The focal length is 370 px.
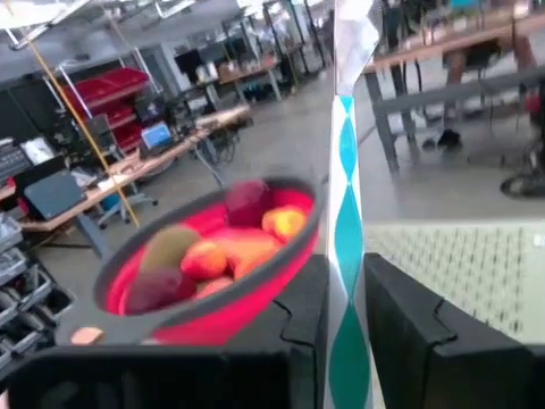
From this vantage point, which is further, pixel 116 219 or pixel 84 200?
pixel 116 219

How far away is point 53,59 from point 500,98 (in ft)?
17.164

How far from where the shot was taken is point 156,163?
8.212 ft

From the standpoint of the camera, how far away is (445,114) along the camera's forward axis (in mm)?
2930

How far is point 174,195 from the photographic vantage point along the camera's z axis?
4459 mm

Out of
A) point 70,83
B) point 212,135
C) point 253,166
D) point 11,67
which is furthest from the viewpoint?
point 70,83

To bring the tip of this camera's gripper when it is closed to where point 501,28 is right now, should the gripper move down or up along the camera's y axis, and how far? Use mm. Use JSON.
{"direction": "up", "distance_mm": 1086}

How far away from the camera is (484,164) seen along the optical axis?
247.6 centimetres

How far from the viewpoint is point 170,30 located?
18.574 feet

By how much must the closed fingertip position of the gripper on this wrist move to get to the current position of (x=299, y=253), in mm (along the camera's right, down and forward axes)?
(-3, 14, 133)

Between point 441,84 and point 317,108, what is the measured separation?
3.001 metres

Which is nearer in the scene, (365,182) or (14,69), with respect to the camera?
(365,182)

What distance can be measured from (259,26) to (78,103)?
305.6 cm

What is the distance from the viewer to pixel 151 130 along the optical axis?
275.3cm

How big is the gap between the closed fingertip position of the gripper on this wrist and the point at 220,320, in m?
0.140

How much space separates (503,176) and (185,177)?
379.4cm

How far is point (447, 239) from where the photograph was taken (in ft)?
0.990

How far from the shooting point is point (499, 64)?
238.8cm

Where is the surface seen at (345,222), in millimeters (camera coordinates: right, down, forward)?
(21, 5, 104)

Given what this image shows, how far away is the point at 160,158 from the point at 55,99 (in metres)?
3.253

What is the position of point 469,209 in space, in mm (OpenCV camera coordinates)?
(1185, 30, 2086)

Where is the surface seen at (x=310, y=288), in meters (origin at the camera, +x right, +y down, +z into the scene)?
(0.008, 0.018, 0.080)

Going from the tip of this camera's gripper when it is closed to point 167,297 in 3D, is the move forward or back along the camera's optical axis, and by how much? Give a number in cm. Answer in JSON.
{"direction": "forward", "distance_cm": 13.4}

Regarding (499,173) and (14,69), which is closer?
(499,173)

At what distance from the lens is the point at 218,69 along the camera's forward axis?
602.6 centimetres

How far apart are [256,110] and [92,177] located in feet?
14.609

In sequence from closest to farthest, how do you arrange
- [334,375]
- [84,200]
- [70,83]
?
[334,375]
[84,200]
[70,83]
